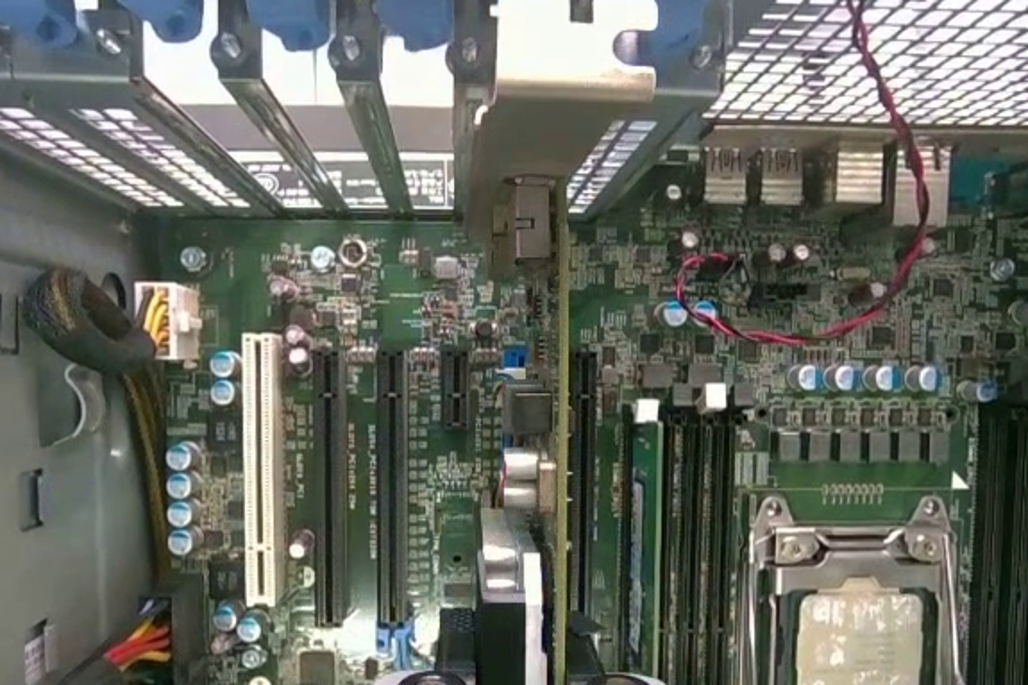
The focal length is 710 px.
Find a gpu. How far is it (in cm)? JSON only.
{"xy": [514, 671], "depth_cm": 12.4}
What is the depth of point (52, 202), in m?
0.178
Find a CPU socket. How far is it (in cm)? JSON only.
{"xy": [859, 644], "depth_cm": 23.6}
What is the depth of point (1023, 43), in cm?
14.4
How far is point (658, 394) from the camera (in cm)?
23.5
